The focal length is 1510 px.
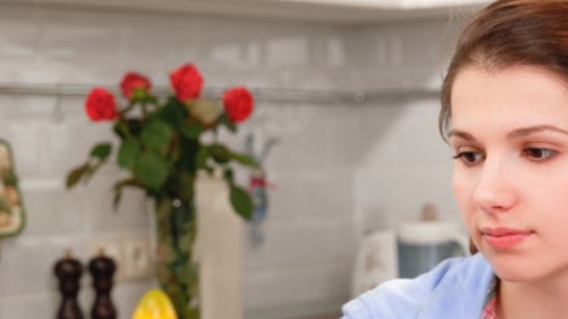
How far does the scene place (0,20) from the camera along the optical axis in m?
3.07

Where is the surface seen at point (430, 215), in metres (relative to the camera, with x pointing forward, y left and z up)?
(3.55, -0.35, -0.13)

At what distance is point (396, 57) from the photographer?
384 cm

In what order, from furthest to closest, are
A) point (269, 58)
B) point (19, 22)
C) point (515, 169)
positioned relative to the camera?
point (269, 58), point (19, 22), point (515, 169)

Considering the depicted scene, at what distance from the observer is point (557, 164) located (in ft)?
5.12

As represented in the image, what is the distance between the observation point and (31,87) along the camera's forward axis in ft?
10.2

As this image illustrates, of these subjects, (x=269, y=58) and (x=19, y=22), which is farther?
(x=269, y=58)

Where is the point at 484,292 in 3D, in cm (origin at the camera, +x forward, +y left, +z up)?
(175, -23, -15)

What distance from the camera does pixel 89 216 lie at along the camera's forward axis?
324 centimetres

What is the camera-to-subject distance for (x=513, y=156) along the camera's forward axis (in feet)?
5.08

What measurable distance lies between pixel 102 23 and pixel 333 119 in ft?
2.66

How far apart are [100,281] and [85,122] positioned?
36 centimetres

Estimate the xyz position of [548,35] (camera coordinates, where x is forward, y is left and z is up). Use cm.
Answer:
(160, -28, 13)

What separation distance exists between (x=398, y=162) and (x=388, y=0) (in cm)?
63

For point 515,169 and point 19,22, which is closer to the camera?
point 515,169

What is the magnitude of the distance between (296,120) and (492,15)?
6.92 feet

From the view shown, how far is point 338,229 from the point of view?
3866 millimetres

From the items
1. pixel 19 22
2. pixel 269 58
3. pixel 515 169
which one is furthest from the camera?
pixel 269 58

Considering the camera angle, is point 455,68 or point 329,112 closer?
point 455,68

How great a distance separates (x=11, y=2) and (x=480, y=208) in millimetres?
1750

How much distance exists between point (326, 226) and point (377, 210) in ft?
0.52

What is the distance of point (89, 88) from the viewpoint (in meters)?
3.22

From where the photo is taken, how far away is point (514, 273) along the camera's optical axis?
1.56 meters
